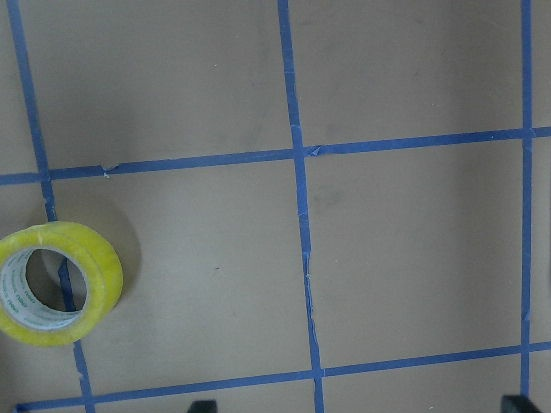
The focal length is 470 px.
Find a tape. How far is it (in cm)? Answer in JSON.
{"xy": [27, 320], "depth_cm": 43.2}
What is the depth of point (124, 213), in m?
0.458
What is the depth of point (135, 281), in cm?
47.3
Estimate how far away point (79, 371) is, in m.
0.486
